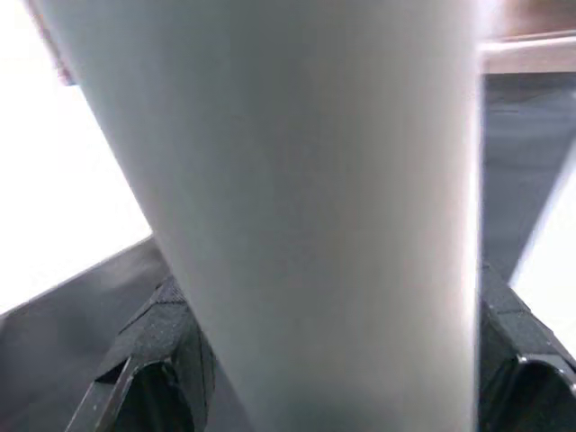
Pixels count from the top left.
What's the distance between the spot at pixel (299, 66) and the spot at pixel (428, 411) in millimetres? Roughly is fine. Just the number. 61
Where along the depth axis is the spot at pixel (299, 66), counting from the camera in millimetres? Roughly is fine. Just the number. 46
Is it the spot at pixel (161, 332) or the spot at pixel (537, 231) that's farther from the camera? spot at pixel (537, 231)
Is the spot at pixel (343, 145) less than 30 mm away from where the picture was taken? no
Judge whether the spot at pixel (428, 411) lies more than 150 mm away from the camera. no
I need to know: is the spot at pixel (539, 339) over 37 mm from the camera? yes
